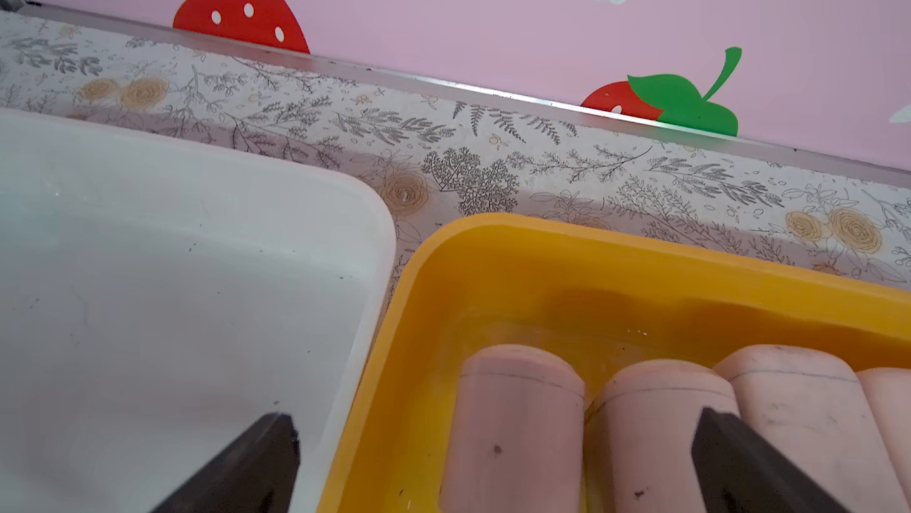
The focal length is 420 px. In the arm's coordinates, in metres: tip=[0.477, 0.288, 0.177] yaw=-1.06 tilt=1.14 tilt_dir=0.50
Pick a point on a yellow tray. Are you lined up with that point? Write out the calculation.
Yellow tray: pixel (598, 296)
Where the gripper would land, going straight down: (486, 492)
Offset right in the image ≈ 0.069 m
Offset up in the image ≈ 0.103 m
Image right, in the arm's axes = (cos(yaw), sin(yaw)) = (cos(-1.06), sin(-1.06)) = (0.489, -0.872)
Image up, in the arm's axes = (-sin(yaw), cos(yaw)) = (0.872, 0.489)
Move = offset right × image right + offset up × image up = 0.069 × (0.489, -0.872) + 0.103 × (0.872, 0.489) = (0.124, -0.010) m
New position = tip + move = (0.477, 0.288) + (0.124, -0.010) = (0.601, 0.278) m
Length of the move = √(0.124² + (-0.010)²) = 0.124 m
Lined up (within 0.02 m)? 0.124 ≥ 0.02, so no
